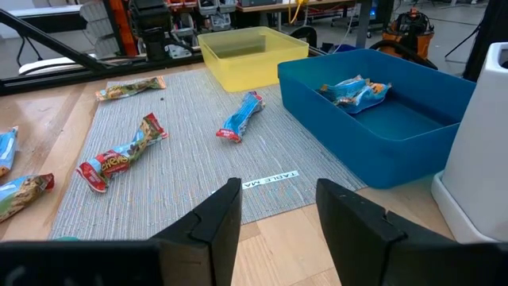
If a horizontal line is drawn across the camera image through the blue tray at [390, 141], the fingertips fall below it.
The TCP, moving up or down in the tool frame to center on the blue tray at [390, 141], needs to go 21 millimetres down.
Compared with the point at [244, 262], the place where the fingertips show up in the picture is higher.
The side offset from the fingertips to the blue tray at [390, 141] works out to 109 millimetres to the right.
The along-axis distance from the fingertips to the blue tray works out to 117 millimetres.
